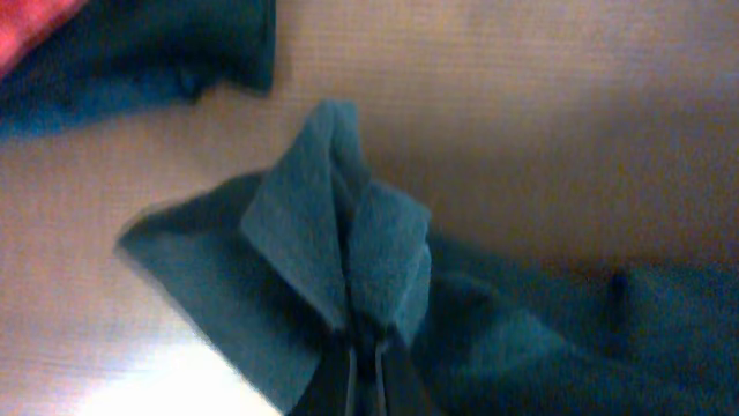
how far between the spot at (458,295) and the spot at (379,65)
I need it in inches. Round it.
6

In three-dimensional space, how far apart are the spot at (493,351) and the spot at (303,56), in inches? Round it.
8

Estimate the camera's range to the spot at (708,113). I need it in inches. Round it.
9

